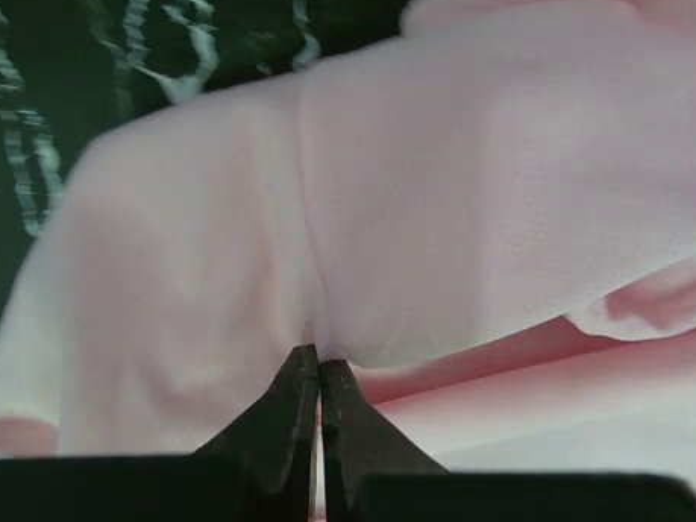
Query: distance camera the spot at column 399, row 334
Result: The spot at column 399, row 334 appears at a camera distance of 15 centimeters.
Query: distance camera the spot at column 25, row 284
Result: The spot at column 25, row 284 appears at a camera distance of 18 centimeters.
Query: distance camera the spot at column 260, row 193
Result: The spot at column 260, row 193 appears at a camera distance of 16 centimeters.
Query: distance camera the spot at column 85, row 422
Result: The spot at column 85, row 422 appears at a camera distance of 18 centimeters.
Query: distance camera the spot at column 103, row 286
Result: The spot at column 103, row 286 appears at a camera distance of 17 centimeters.
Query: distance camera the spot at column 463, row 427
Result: The spot at column 463, row 427 appears at a camera distance of 18 centimeters.
